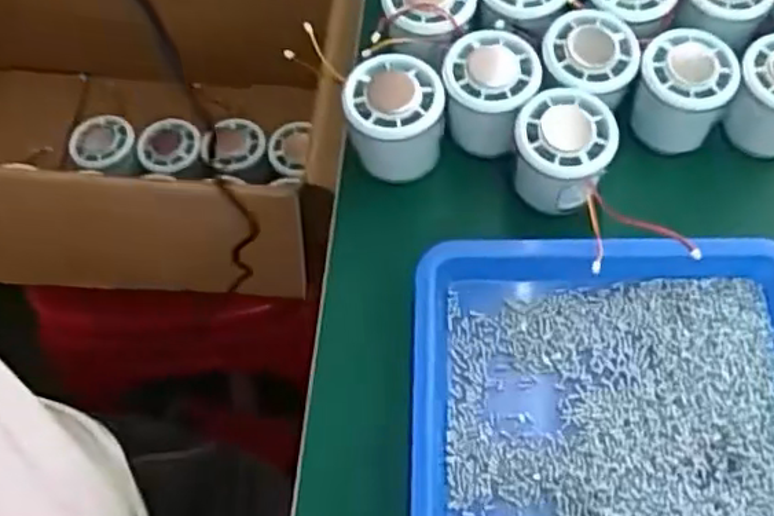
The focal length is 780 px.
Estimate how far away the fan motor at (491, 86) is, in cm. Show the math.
Endpoints: (491, 28), (491, 159)
Actual size ~ 8.0 cm
Size in pixels = 159 - 28 = 131 px
Depth = focal length * actual size / size in pixels = 780 * 8.0 / 131 = 47.6 cm
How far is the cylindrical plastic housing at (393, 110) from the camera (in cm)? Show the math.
Endpoints: (393, 53), (393, 184)
Actual size ~ 8.0 cm
Size in pixels = 184 - 53 = 131 px
Depth = focal length * actual size / size in pixels = 780 * 8.0 / 131 = 47.6 cm
